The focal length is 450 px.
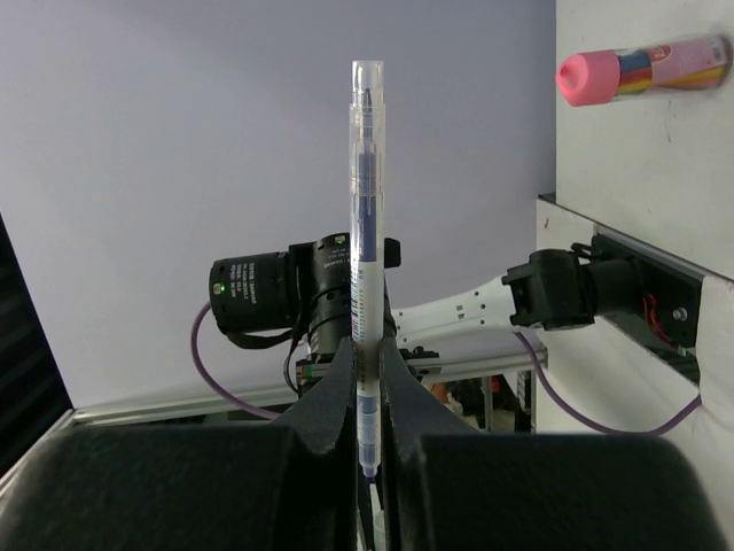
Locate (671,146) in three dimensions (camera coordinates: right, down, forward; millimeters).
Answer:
(294, -135, 443)

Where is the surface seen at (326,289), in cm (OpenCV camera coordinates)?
(-3.3, 0.5, 29.8)

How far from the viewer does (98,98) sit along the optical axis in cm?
67.8

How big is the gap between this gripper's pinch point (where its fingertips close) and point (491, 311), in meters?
0.39

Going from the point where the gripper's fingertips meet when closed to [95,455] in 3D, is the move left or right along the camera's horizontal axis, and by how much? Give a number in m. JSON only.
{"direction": "left", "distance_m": 0.019}

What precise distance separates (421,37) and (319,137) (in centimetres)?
21.5

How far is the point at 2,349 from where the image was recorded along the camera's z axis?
205.7 centimetres

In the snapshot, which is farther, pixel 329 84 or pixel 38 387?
pixel 38 387

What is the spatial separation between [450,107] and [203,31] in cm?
38.6

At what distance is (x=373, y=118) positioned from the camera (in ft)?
0.40

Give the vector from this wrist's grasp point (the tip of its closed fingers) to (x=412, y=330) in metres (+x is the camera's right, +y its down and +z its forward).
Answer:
(0.045, 0.040, 0.404)

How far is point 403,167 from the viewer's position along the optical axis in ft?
2.43

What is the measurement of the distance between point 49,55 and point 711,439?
97.2 cm

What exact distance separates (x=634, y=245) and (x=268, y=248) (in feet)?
1.79

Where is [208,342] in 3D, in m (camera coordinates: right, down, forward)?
(-0.308, 0.110, 0.825)

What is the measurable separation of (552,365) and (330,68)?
64.0 cm

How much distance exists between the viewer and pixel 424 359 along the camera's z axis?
0.829ft

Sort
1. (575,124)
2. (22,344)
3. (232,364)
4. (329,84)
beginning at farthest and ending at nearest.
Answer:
(22,344) > (232,364) > (329,84) > (575,124)

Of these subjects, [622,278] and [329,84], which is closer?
[622,278]

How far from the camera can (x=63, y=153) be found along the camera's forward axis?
70.2cm

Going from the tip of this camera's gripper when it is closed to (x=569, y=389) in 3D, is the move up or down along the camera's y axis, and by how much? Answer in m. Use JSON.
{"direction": "down", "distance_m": 0.167}

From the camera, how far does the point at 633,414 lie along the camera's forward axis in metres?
0.58

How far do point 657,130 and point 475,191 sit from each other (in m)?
0.33

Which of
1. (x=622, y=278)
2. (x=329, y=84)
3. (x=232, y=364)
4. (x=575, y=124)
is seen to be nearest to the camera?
(x=622, y=278)

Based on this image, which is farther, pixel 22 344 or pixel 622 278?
pixel 22 344

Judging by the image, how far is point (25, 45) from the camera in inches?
25.58

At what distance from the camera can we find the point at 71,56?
658 mm
